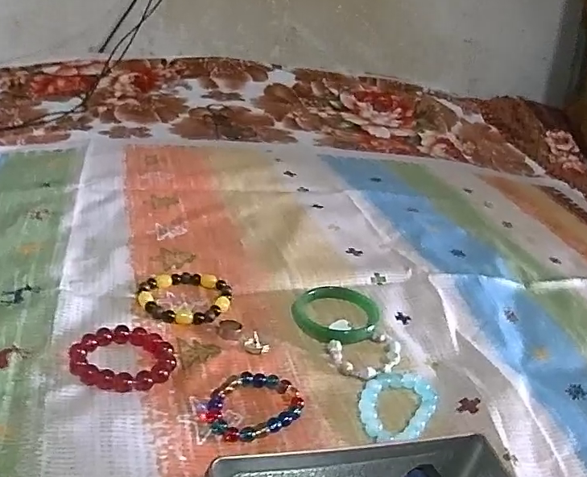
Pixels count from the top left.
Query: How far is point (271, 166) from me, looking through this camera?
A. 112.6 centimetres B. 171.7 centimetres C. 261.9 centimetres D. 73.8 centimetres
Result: D. 73.8 centimetres
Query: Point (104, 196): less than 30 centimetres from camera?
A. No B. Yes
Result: A. No
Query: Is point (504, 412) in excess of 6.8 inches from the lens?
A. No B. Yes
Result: B. Yes
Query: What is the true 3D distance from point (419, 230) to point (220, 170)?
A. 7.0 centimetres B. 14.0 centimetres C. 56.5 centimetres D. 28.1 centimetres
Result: D. 28.1 centimetres
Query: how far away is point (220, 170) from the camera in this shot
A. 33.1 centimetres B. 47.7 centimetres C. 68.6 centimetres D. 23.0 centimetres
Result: C. 68.6 centimetres
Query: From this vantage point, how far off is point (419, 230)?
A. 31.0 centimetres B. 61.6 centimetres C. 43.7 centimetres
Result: B. 61.6 centimetres
